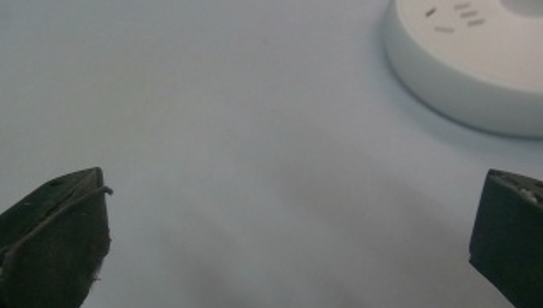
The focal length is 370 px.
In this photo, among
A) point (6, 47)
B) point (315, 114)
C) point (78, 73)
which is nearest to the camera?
point (315, 114)

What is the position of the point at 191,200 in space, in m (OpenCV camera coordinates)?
(-0.035, 0.020, 0.163)

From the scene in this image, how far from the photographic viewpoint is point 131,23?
0.244m

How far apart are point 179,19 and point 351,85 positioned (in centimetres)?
12.3

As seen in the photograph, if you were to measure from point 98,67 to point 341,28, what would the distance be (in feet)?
0.480

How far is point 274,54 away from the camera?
21.4cm

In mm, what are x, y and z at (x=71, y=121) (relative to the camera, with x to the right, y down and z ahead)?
(-109, -18, 197)

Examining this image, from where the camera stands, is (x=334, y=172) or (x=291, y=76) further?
(x=291, y=76)

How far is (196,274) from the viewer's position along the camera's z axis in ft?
0.469

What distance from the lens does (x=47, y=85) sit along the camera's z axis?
0.216m

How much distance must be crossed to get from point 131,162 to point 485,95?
157mm

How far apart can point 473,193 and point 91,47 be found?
0.227 m

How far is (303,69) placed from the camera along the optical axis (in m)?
0.204

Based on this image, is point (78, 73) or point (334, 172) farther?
point (78, 73)

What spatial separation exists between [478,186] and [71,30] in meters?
0.256

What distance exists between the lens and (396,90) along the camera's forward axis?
190 millimetres

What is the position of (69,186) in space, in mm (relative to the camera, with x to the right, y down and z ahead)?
(-42, 7, 75)

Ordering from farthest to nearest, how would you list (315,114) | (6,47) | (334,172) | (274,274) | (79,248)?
(6,47)
(315,114)
(334,172)
(274,274)
(79,248)

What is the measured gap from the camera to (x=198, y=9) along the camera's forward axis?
24.6 cm

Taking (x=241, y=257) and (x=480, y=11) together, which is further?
(x=480, y=11)

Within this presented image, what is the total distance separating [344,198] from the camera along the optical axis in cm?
15.7

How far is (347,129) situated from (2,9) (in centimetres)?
27.4

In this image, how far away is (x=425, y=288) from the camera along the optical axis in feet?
0.441
